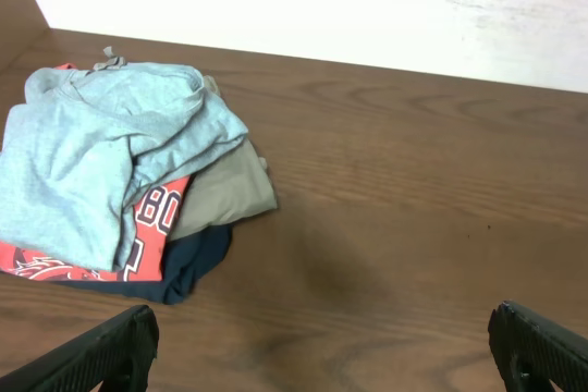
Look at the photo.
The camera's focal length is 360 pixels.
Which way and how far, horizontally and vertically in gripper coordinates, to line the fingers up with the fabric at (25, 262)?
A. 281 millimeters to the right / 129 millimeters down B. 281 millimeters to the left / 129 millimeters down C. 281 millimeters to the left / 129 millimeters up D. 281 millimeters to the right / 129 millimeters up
B. 281 millimeters to the left / 129 millimeters down
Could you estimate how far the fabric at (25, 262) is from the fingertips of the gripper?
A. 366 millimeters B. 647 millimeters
A. 366 millimeters
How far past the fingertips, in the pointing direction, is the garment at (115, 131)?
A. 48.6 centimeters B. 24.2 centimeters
B. 24.2 centimeters
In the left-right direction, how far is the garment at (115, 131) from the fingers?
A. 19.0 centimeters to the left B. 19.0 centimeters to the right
A. 19.0 centimeters to the left
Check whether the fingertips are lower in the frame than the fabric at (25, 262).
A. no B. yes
B. yes
